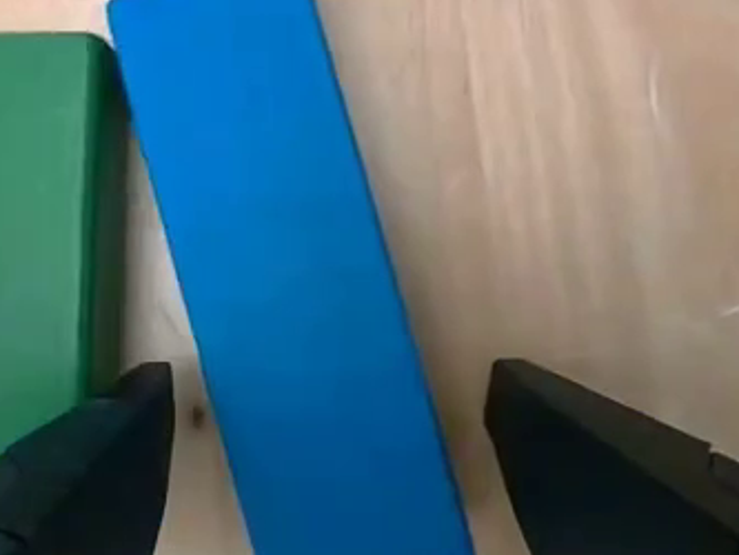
> So how far away from us is the spot at pixel (402, 396) in this picture?
about 3.8 inches
> Can you estimate how far the spot at pixel (402, 396) is from the spot at pixel (524, 200)?
about 1.4 inches
> Depth of the spot at pixel (191, 529) from the viewer?
about 4.3 inches
> Find the depth of the spot at pixel (524, 200).
about 4.4 inches
